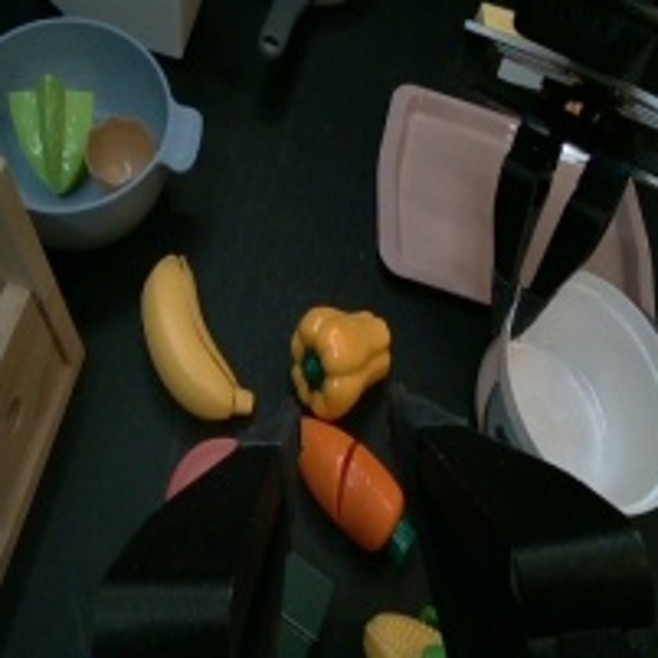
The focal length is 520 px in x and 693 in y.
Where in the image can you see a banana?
(194, 335)

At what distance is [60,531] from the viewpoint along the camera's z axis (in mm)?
287

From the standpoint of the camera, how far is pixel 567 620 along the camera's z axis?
7.0 centimetres

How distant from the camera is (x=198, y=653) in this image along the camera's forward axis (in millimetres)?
68

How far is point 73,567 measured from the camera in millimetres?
282

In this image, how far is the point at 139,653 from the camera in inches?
2.69

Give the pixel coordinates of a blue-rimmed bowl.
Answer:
(63, 129)

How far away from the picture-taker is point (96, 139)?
1.156ft

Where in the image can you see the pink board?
(456, 178)

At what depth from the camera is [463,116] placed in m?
0.453

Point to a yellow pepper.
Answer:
[342,358]

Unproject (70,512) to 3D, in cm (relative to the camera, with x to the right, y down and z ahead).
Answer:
(-14.7, 7.9, 29.2)

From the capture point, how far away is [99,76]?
0.363 metres
